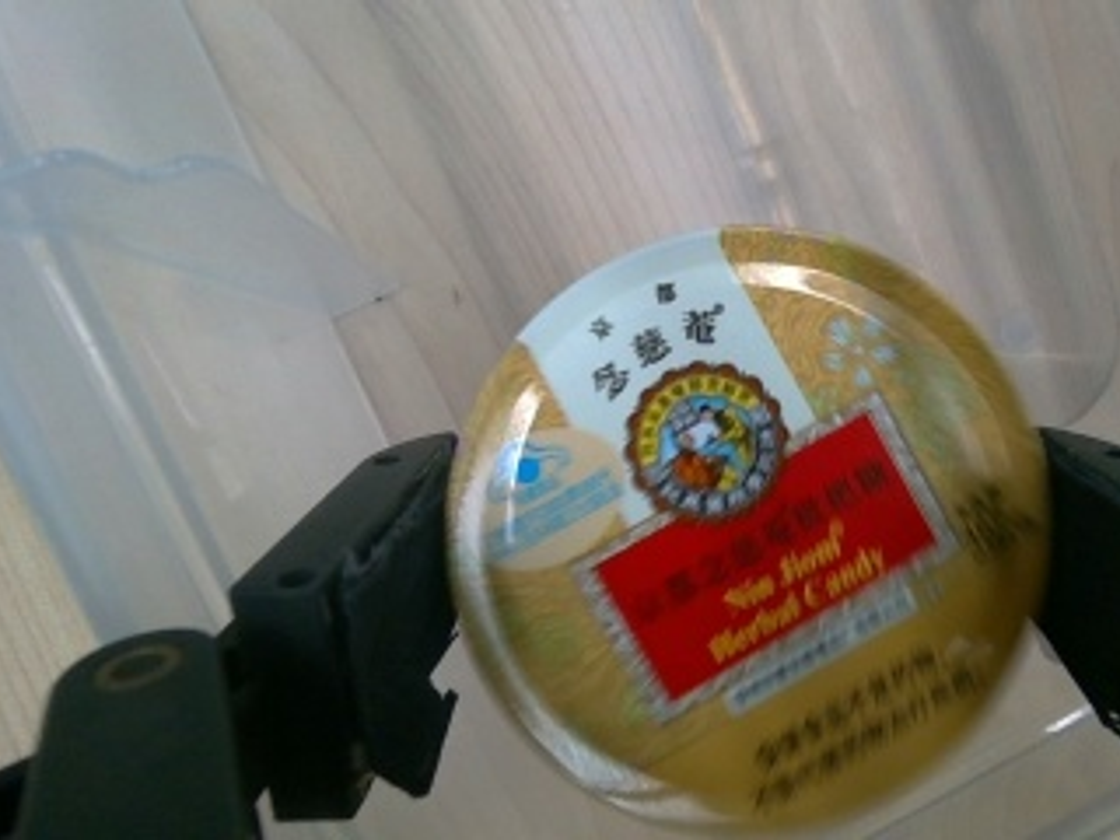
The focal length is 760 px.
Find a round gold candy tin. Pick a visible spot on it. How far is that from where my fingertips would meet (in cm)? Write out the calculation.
Where the fingertips would meet: pixel (737, 464), depth ≈ 11.2 cm
Round gold candy tin: pixel (747, 474), depth ≈ 7.8 cm
Ahead = object depth - fingertip depth = 7.8 - 11.2 = -3.4 cm
Right of the fingertips ≈ -0.2 cm
Down from the fingertips ≈ -0.1 cm
Distance = sqrt(ahead^2 + right^2 + down^2) = sqrt((-3.4)^2 + (-0.2)^2 + (-0.1)^2) = 3.4 cm
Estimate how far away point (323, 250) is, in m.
0.161
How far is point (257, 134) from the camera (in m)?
0.158
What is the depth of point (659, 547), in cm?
7.8
